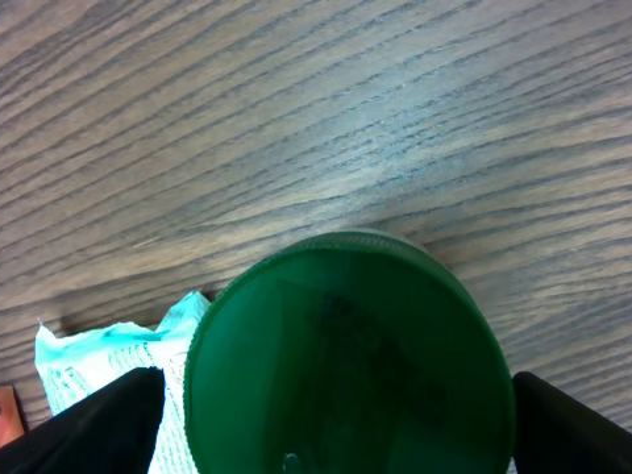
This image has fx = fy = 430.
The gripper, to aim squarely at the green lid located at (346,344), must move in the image up.
